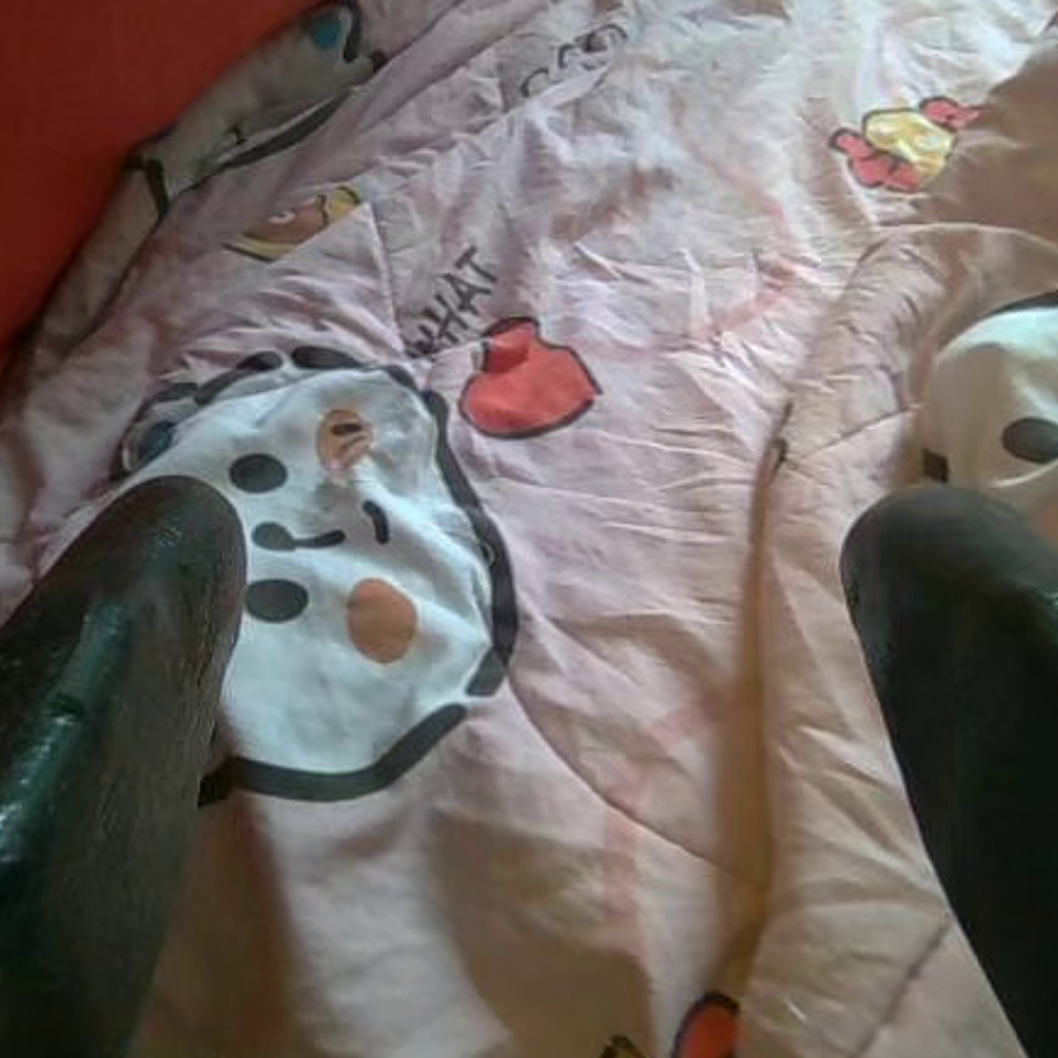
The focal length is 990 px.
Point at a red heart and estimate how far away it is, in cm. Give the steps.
Position in the image: (525, 381)
Endpoints: (483, 362), (572, 421)
Size in pixels = sqrt((572 - 483)^2 + (421 - 362)^2) = 107 px
Physical size: about 4.6 cm
Depth = focal length * physical size / size in pixels = 990 * 4.6 / 107 = 42.6 cm
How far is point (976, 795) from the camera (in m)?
0.078
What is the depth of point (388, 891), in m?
0.298
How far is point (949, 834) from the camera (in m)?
0.082
